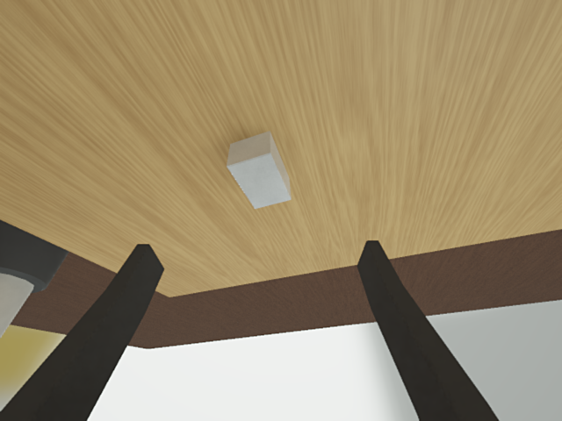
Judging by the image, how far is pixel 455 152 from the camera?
185 millimetres

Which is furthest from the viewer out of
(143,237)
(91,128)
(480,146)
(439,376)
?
(143,237)

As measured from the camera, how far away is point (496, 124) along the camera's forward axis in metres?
0.166

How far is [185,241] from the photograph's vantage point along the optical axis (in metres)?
0.269

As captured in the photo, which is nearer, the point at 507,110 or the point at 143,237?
the point at 507,110

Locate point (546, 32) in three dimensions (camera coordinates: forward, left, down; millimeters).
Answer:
(124, -148, -99)

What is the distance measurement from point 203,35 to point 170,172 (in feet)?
0.346

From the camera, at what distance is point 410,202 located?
232 millimetres

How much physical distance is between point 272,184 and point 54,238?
268 millimetres

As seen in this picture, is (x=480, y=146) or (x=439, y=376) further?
(x=480, y=146)

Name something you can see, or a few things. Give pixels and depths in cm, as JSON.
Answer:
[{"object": "block", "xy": [259, 170], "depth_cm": 15.4}]

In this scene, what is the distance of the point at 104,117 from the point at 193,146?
5.7 centimetres

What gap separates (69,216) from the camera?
8.82 inches

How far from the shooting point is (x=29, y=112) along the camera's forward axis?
0.474ft

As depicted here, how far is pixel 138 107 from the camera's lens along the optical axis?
14.5cm

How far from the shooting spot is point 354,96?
5.76 inches

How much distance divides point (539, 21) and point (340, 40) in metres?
0.107

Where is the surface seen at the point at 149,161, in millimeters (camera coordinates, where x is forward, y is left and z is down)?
(178, 105, -39)
